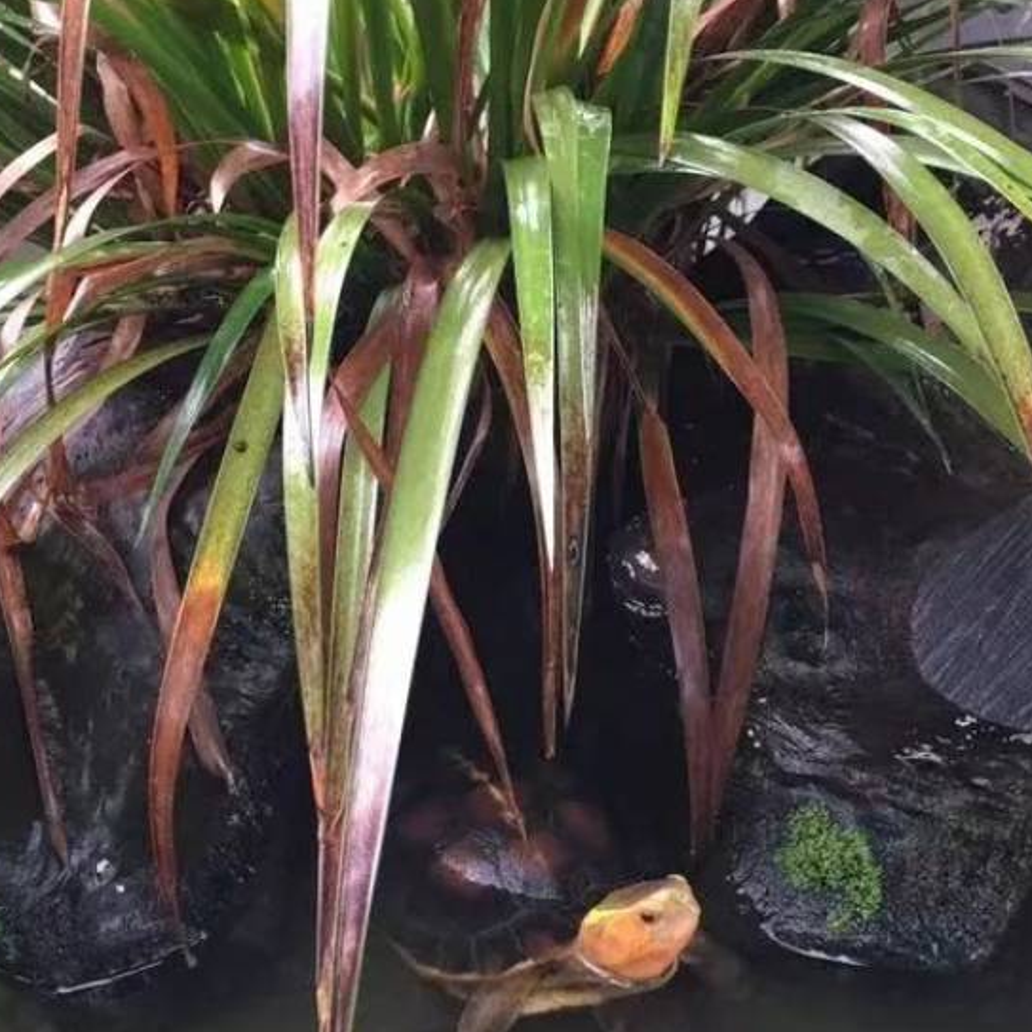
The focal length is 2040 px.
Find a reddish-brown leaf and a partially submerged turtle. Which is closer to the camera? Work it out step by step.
Reddish-brown leaf: at (753, 535), depth: about 63.0 cm
Partially submerged turtle: at (531, 924), depth: about 70.6 cm
Depths: 63.0 < 70.6
Closer: reddish-brown leaf
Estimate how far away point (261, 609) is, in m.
0.714
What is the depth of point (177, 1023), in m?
0.678
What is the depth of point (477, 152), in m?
0.629
